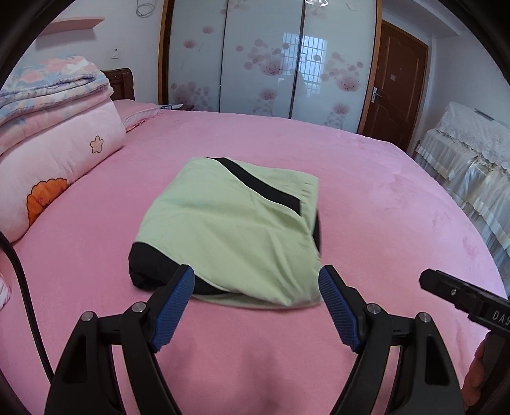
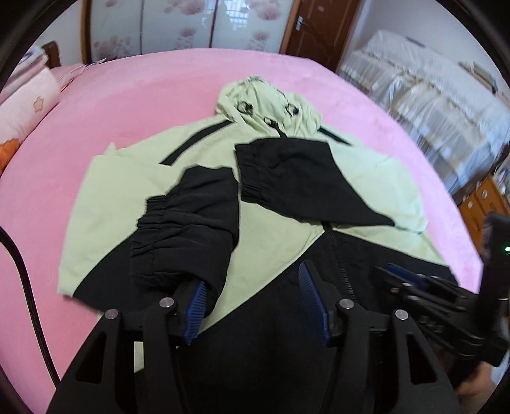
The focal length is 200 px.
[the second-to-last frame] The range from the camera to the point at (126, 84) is 1.07 m.
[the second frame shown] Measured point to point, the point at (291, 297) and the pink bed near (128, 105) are 0.55 m apart.
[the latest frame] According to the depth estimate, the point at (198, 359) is 0.14 m from the camera.
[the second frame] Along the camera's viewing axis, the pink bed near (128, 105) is 0.37 m out.
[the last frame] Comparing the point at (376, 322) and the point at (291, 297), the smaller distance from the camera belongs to the point at (376, 322).
